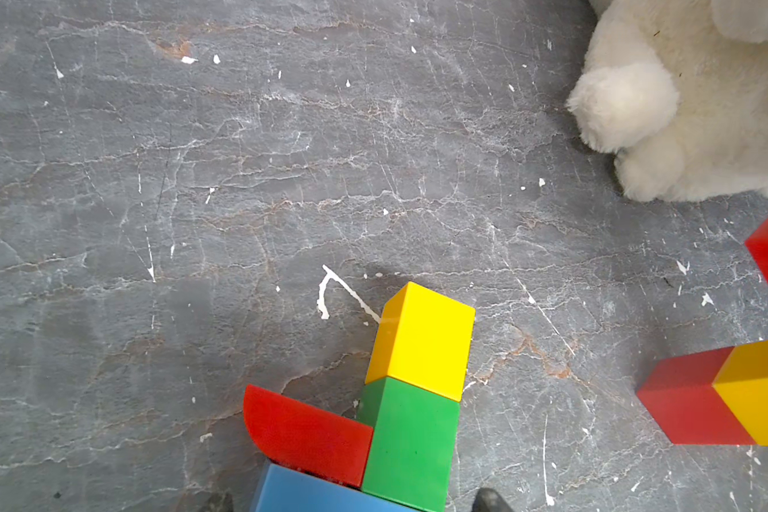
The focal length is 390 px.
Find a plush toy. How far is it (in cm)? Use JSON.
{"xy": [742, 70], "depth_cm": 21.1}
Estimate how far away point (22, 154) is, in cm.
16.5
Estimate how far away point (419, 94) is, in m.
0.237
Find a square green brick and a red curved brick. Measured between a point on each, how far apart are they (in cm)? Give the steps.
Square green brick: at (413, 417), depth ≈ 14.4 cm
Red curved brick: at (306, 438), depth ≈ 13.2 cm
Offset across the image ≈ 3.9 cm
Depth offset = 14.4 - 13.2 = 1.2 cm
Total distance = √(offset across the image² + depth offset²) = √(3.9² + 1.2²) = 4.1 cm
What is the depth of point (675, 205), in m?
0.273
